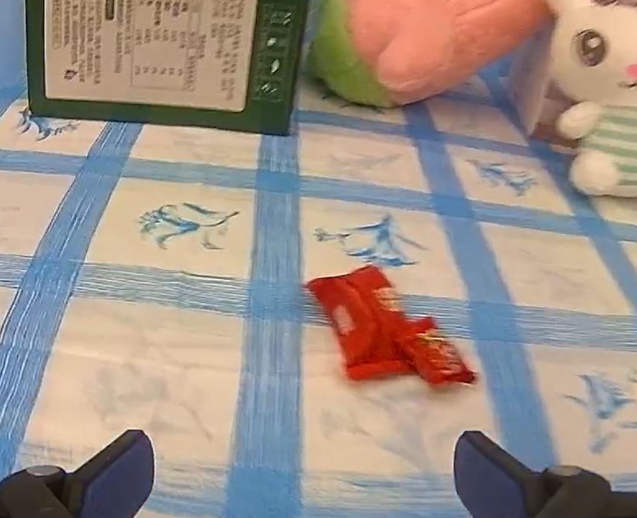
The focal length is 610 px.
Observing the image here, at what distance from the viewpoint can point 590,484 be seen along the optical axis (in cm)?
8.9

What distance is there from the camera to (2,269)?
29.7 cm

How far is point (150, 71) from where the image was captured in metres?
0.419

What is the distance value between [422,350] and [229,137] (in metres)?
0.238

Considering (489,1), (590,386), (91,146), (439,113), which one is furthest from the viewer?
(439,113)

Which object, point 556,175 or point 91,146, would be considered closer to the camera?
point 91,146

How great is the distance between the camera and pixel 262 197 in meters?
0.386

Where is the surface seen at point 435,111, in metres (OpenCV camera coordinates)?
(0.108, -0.137, 0.549)

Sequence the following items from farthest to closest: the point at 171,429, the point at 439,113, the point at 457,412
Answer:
the point at 439,113 → the point at 457,412 → the point at 171,429

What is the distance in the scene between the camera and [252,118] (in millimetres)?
446

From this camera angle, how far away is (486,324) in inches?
12.86

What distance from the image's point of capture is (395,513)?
0.754 ft

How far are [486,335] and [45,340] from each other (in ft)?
0.740

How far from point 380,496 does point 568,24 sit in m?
0.391

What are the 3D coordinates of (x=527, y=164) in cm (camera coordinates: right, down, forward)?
(17.7, -8.1, 49.5)

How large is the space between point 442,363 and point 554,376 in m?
0.073

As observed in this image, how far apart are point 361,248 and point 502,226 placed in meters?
0.113

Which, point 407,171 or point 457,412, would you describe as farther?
point 407,171

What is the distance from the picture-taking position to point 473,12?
49.0 centimetres

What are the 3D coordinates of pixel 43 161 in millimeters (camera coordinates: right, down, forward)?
(-186, -68, 383)

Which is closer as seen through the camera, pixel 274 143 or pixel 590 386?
pixel 590 386

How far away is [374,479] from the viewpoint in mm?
241

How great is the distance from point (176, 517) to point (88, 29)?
0.340 meters
